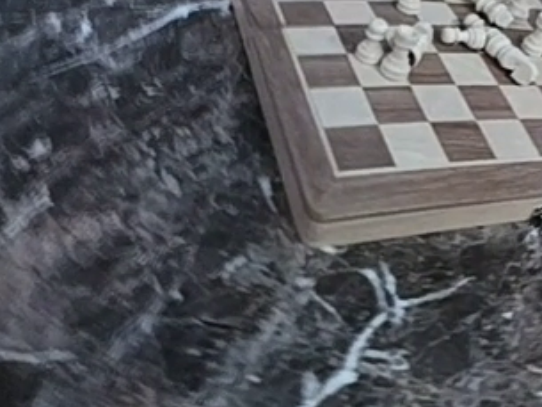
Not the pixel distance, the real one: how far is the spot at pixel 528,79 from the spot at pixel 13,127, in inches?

12.3 inches

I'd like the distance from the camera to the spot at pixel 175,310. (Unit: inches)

10.7 inches

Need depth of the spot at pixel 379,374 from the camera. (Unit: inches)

10.3 inches

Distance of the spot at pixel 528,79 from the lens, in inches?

14.0 inches

